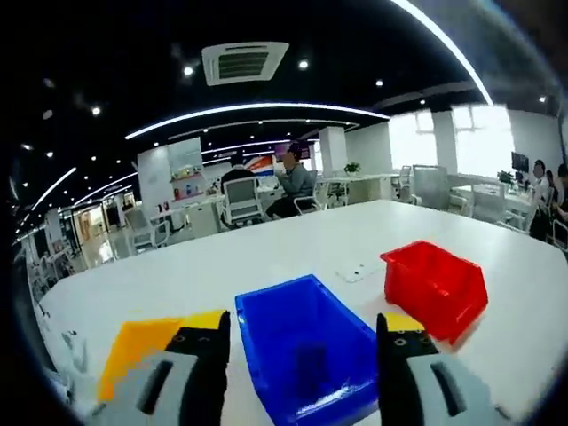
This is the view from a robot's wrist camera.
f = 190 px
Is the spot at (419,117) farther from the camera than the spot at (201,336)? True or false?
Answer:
true
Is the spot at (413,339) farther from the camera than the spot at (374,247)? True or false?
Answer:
false
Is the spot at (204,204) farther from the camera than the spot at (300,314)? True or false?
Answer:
true
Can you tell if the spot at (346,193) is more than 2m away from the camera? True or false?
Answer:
true
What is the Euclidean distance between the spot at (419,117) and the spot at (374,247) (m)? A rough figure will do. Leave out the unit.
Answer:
5.02
